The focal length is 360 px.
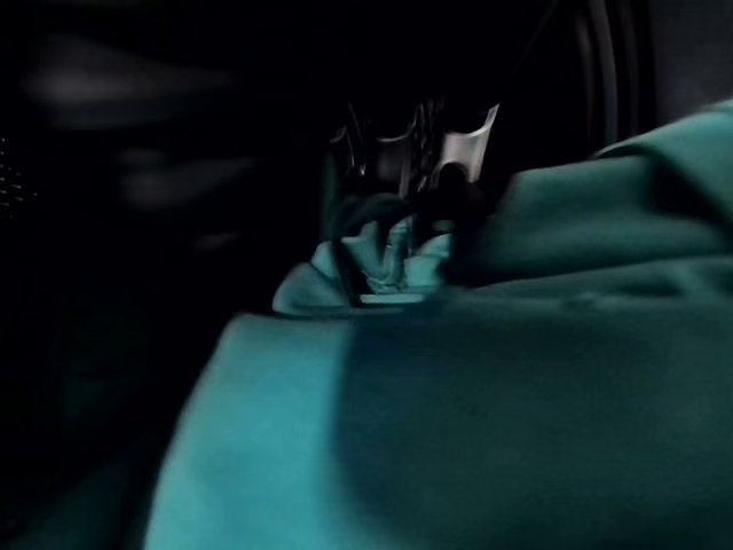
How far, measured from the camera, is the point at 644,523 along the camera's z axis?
0.101ft

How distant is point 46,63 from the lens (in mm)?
53

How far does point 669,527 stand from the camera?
3.2 cm

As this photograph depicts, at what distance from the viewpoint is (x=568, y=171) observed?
69 mm

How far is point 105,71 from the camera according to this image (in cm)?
5.5

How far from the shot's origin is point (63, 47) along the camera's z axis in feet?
0.171

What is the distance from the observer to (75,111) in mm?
58
